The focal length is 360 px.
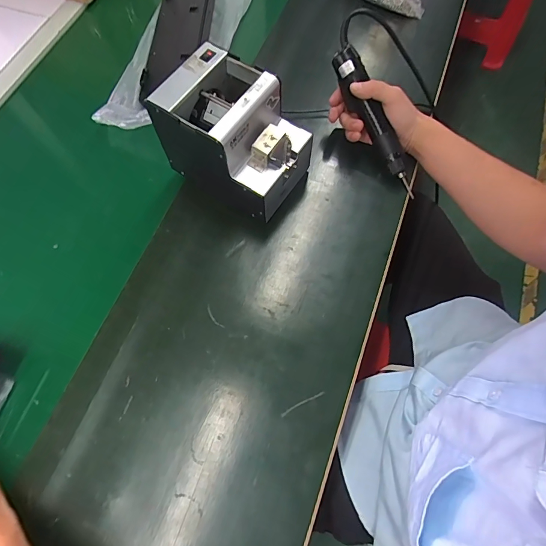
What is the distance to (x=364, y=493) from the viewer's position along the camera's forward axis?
50.1cm

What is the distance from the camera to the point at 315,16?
86.1 centimetres

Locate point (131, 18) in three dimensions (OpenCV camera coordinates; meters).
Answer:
(-0.332, -0.596, 0.847)

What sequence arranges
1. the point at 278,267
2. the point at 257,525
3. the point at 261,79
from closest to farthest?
1. the point at 257,525
2. the point at 261,79
3. the point at 278,267

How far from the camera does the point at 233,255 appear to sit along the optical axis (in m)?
0.532

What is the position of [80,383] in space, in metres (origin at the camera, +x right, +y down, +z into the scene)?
(-0.244, 0.140, 0.458)

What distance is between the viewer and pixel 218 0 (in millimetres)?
736

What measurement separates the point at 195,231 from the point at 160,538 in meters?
0.385

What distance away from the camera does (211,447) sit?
434 mm

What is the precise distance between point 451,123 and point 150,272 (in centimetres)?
191.5

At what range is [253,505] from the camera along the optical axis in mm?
411

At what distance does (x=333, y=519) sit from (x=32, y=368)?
0.489 meters

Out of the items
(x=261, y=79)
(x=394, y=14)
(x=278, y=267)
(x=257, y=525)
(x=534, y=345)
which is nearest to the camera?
(x=534, y=345)

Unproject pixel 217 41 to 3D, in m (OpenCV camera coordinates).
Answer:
(-0.104, -0.439, 0.686)

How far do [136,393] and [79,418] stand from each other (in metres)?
0.072

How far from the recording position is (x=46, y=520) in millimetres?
408

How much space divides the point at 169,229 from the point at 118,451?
30.0 centimetres

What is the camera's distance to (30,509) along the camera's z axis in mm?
412

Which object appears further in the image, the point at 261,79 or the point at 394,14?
the point at 394,14

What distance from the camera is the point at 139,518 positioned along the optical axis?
16.19 inches

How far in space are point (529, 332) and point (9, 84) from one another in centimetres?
90.0

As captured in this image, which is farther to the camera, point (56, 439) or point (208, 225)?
point (208, 225)

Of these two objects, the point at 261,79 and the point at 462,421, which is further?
the point at 261,79
